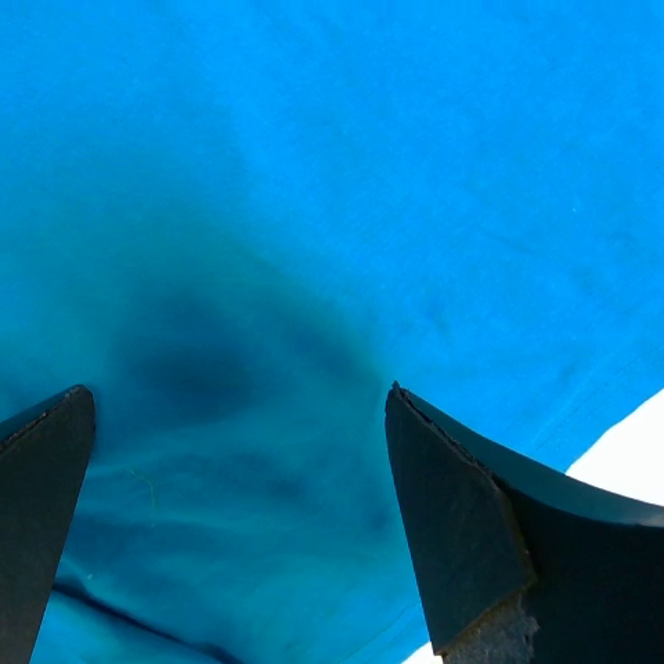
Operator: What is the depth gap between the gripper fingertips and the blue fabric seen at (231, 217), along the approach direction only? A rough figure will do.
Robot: 40 mm
